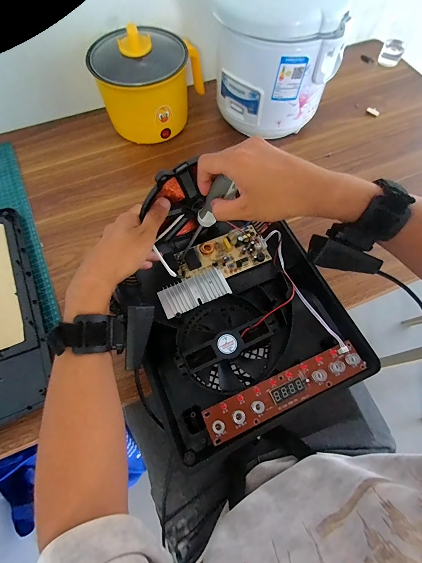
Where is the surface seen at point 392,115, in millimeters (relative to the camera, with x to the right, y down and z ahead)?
(400, -364, 614)

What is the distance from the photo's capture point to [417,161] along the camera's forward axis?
568 mm

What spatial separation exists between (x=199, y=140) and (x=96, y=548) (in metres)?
0.615

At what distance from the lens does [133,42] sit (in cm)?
46.1

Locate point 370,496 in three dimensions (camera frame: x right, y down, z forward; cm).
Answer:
(15.3, 20.6, 26.8)

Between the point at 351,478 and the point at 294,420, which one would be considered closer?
the point at 351,478

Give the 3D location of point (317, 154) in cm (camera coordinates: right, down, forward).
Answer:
(22.2, -26.6, 58.4)

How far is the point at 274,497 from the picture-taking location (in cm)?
34.5

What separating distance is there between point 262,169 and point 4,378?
405 millimetres

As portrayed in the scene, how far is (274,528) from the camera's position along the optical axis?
30.2 centimetres

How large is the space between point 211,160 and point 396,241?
0.192 metres

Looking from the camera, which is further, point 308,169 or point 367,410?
point 367,410

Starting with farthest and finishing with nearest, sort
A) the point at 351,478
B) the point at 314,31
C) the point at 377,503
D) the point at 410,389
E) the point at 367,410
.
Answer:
the point at 410,389 > the point at 367,410 > the point at 314,31 > the point at 351,478 > the point at 377,503

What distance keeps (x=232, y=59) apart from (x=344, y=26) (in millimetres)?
169

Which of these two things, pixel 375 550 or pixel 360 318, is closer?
pixel 375 550

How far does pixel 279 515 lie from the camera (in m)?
0.318

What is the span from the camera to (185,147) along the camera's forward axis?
0.560 meters

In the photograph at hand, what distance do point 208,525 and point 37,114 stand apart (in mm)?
846

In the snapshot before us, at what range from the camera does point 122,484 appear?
0.260 meters

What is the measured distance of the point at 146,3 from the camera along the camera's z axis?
51.3cm

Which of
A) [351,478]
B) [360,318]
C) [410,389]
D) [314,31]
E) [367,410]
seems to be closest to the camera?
[351,478]

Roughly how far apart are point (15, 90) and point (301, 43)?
1.809ft

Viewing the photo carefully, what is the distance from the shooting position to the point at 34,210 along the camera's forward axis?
503 mm
